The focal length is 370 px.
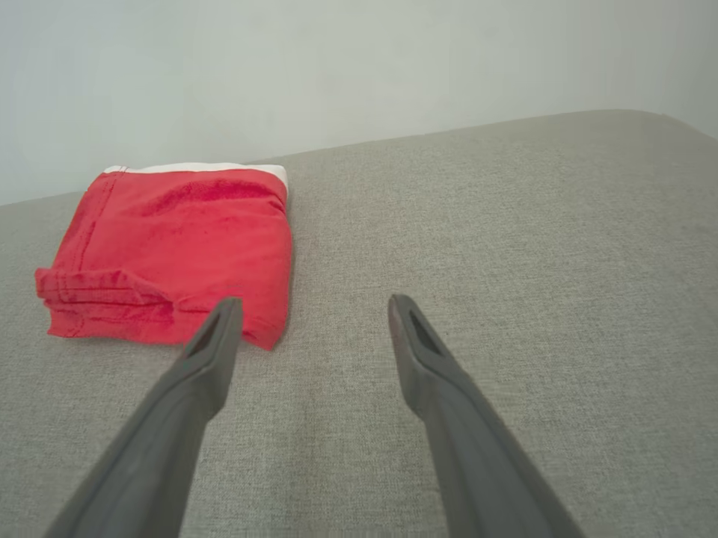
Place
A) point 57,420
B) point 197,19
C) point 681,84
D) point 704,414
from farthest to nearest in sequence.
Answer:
point 681,84 > point 197,19 > point 57,420 > point 704,414

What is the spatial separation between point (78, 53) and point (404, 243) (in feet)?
1.87

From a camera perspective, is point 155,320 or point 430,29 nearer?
point 155,320

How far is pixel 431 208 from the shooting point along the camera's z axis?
29.0cm

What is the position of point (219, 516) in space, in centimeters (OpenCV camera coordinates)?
(-6.2, 11.0, 14.8)

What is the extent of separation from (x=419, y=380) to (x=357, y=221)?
8.43 inches

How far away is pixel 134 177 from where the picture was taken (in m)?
0.29

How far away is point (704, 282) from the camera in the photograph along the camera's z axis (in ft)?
0.70

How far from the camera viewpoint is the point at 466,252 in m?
0.25

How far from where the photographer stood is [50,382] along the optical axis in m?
0.20

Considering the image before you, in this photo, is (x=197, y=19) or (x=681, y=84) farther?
(x=681, y=84)

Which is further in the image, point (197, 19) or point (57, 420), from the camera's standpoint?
point (197, 19)

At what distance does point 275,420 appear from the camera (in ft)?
0.58

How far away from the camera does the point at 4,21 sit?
464 mm

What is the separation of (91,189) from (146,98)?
1.134ft

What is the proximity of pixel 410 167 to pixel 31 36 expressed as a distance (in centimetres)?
57.4

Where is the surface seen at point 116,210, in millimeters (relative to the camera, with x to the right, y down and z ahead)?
(-180, -44, 257)

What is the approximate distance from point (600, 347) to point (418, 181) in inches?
7.62

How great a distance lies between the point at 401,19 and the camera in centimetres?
49.7

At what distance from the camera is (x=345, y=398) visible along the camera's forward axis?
0.598 feet

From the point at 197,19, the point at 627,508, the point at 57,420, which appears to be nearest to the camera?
the point at 627,508

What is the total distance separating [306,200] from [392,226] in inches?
3.54

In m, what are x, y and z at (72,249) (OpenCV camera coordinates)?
(-0.194, -0.014, 0.230)
